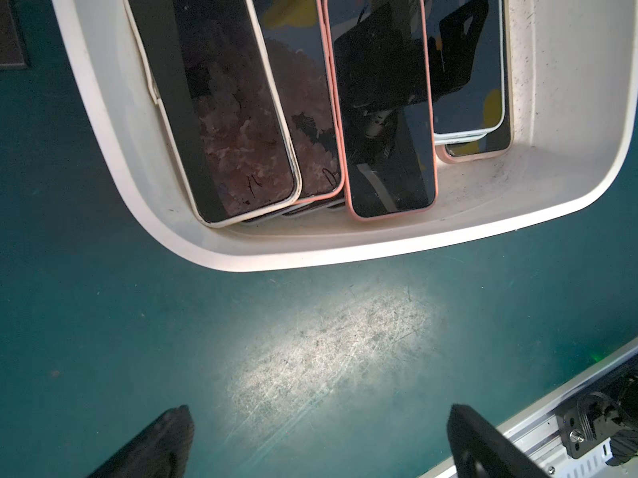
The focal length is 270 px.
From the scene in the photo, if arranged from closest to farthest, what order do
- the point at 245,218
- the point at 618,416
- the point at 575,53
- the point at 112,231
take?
the point at 245,218 → the point at 112,231 → the point at 575,53 → the point at 618,416

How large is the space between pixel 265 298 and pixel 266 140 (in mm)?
120

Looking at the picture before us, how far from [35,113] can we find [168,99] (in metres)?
0.104

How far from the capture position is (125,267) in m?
0.207

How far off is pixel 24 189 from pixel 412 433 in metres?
0.385

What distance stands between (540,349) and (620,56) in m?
0.262

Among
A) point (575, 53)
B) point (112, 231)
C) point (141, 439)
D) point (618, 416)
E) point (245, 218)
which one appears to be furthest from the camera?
point (618, 416)

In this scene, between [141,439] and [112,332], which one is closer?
[141,439]

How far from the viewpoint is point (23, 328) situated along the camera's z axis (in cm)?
19.4

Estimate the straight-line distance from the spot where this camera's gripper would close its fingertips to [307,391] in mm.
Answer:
168

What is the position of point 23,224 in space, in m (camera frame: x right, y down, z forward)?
(-0.210, -0.009, 0.192)

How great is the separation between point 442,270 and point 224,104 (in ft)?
0.751

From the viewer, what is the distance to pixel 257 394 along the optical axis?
0.232 m

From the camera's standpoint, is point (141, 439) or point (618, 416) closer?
point (141, 439)

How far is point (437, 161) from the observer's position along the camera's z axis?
0.826ft

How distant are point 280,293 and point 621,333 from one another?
42.5cm

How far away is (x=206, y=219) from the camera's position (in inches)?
7.13

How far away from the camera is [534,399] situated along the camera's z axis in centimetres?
29.9

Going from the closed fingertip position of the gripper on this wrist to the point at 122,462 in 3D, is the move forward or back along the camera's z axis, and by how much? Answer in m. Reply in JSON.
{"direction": "back", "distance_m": 0.031}

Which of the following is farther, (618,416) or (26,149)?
(618,416)

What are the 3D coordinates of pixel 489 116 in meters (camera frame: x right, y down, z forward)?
(0.150, -0.100, 0.242)

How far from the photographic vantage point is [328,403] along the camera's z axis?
9.68 inches

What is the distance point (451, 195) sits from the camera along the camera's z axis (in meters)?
0.256

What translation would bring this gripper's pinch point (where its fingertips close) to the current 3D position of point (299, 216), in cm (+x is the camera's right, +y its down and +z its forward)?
(-1.6, -7.1, 11.0)

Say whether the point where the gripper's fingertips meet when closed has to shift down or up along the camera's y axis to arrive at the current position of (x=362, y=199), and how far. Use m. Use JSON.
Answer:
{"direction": "up", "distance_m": 0.083}

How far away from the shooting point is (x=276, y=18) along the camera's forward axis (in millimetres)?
176

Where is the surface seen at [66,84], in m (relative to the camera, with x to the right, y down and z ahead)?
(-0.175, -0.100, 0.195)
